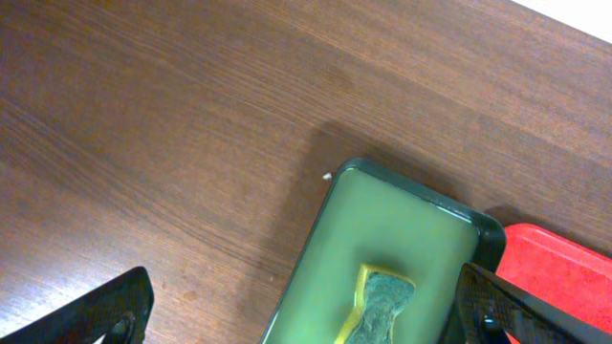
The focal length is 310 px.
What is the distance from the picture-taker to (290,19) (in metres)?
0.37

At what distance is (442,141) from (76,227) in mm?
424

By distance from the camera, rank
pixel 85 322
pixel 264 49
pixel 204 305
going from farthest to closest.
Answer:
pixel 264 49 > pixel 204 305 > pixel 85 322

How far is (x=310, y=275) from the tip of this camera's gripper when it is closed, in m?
0.26

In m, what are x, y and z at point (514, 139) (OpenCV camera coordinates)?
(0.247, -0.039, 0.366)

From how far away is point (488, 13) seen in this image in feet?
1.25

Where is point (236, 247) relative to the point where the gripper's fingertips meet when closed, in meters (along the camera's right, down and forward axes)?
(-0.077, 0.049, 0.248)

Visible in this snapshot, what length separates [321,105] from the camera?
361 millimetres

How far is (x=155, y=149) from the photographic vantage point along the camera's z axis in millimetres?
349

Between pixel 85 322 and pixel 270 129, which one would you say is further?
pixel 270 129

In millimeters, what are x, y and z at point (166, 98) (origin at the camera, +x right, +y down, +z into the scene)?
(-162, -85, 355)

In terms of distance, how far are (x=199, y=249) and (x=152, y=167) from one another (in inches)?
4.18

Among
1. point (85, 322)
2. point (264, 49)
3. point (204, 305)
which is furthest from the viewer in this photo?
point (264, 49)

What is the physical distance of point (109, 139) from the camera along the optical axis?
0.35 metres

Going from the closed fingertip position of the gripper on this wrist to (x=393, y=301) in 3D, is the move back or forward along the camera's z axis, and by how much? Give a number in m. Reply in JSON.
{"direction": "forward", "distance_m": 0.221}

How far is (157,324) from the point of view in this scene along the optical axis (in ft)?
1.09

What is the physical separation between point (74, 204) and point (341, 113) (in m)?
0.32

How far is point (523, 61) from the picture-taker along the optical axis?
37.5cm

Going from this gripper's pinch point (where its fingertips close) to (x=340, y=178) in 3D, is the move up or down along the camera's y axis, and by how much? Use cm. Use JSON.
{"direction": "up", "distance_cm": 2.7}

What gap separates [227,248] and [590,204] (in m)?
0.42

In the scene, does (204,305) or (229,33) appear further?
(229,33)

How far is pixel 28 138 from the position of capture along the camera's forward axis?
345 millimetres

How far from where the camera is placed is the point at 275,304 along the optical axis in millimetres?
339

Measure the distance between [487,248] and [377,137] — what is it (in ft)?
0.56

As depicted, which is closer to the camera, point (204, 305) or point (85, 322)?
point (85, 322)

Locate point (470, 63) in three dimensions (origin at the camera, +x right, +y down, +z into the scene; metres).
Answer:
(0.198, -0.132, 0.373)

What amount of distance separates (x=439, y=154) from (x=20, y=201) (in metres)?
0.47
